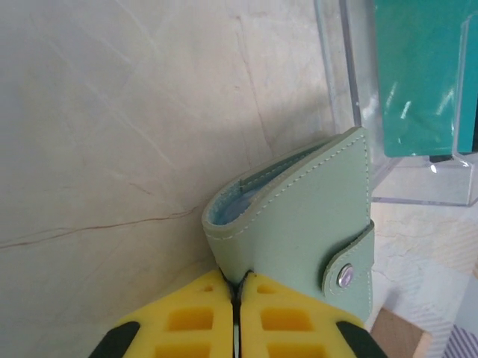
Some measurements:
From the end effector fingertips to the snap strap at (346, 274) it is 5.0 cm.
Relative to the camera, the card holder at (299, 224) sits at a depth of 9.6 cm.
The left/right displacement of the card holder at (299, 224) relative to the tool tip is 2.0 cm right.
